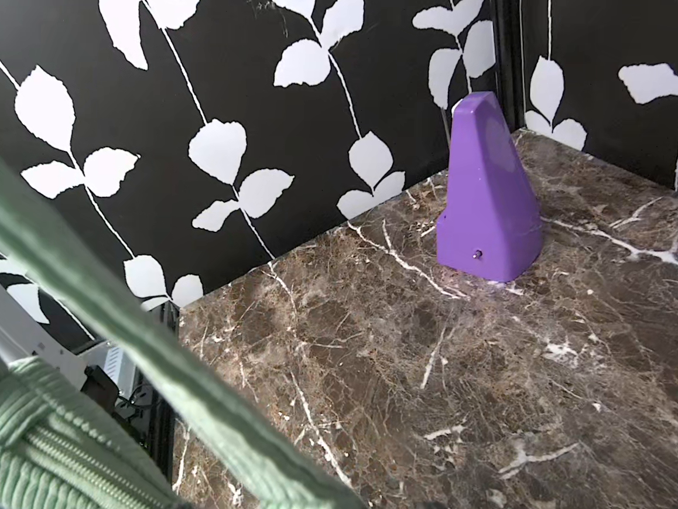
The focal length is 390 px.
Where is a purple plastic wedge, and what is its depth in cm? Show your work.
Location: (486, 199)
Edge pixels: (447, 180), (534, 192)
Span in the image = √((534 - 447)² + (192 - 180)²) = 88 px
True span ≈ 10.3 cm
Depth = focal length · true span / span in the image = 390 · 10.3 / 88 = 45.6 cm
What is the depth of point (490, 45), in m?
0.658
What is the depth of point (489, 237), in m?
0.463
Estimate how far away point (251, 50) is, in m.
0.593
